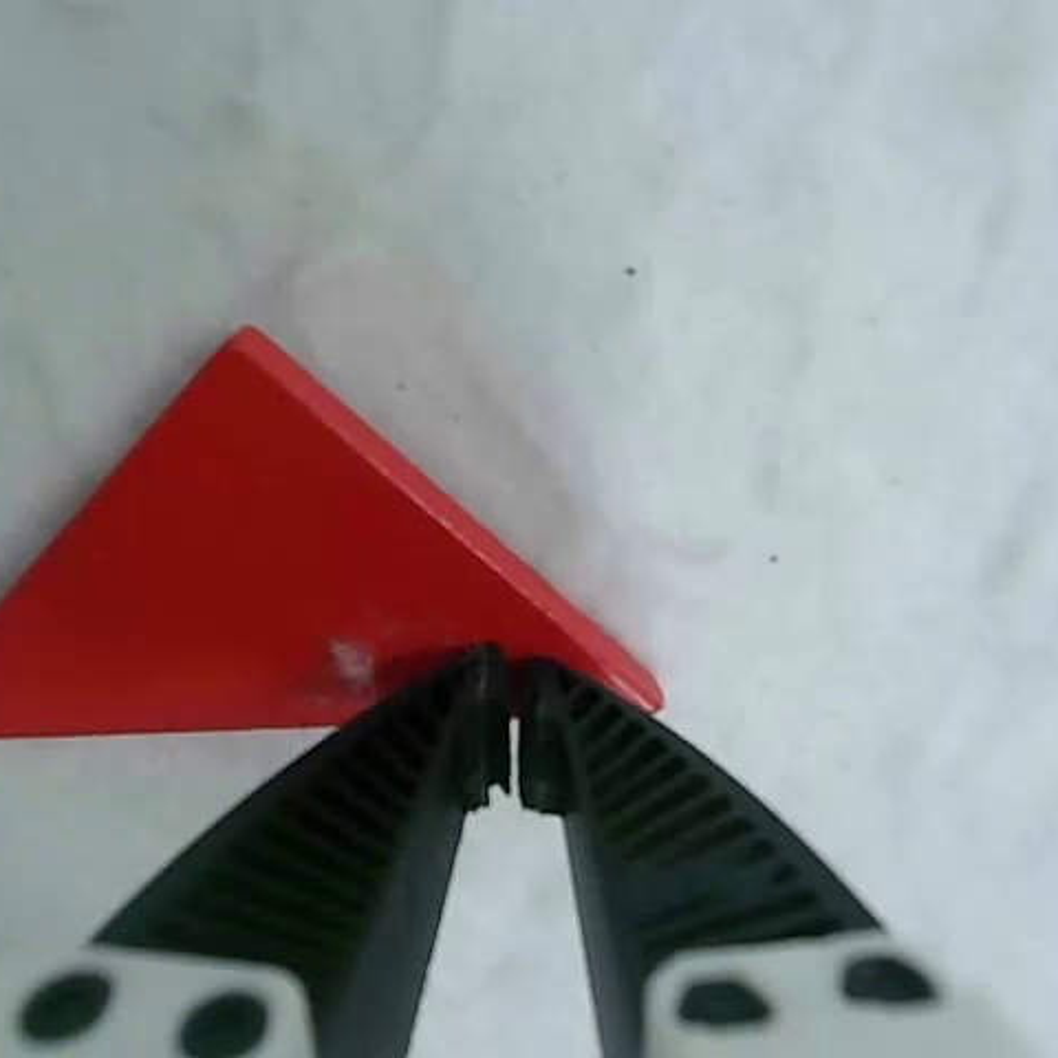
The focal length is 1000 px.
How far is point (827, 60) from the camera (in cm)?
11.0
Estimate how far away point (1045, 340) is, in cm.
12.0
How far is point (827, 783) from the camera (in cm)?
13.7
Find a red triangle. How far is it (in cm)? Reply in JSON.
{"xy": [245, 571], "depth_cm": 12.0}
